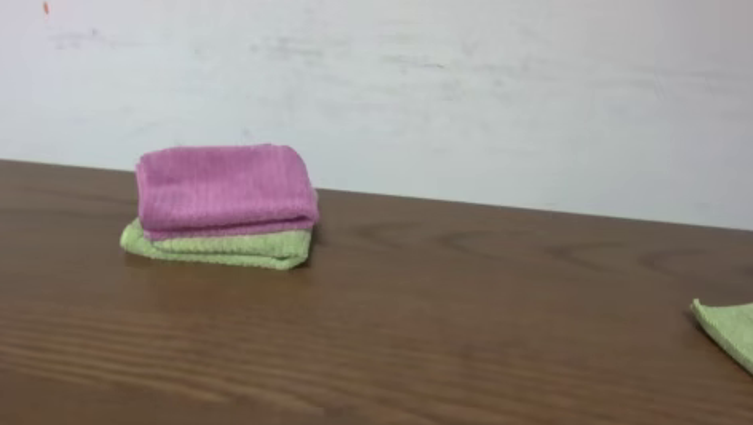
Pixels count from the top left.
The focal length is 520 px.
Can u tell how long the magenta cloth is approx. 6.0 in
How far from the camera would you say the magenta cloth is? approx. 18.4 in
